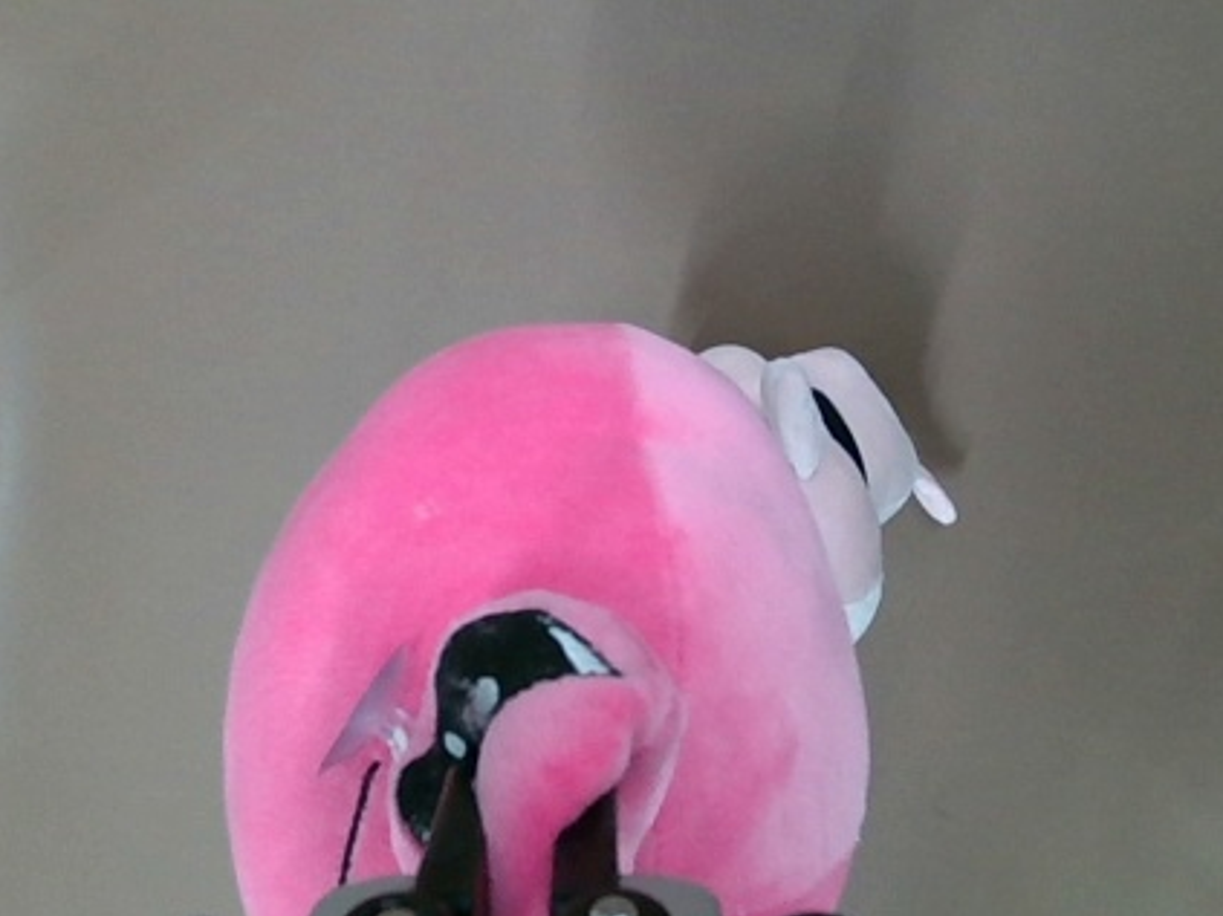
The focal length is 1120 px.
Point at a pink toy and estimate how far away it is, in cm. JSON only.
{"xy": [576, 573], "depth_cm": 17.0}
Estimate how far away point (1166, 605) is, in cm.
59.4
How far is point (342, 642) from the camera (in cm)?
17.5
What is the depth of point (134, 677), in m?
0.654
